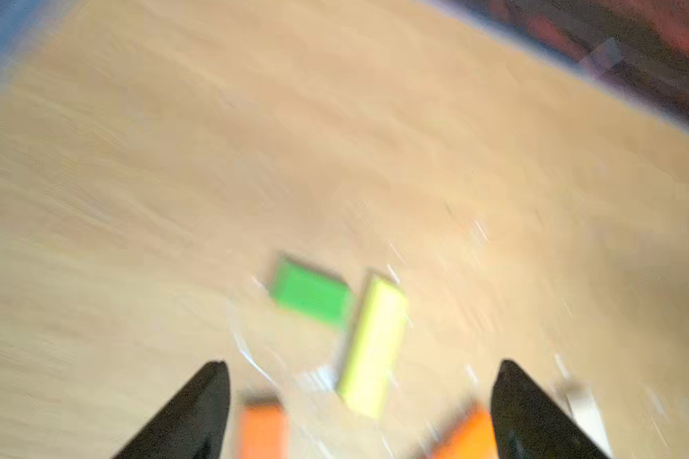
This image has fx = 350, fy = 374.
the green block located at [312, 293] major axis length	6 cm
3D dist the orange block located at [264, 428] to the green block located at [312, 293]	9 cm
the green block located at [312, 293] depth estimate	28 cm
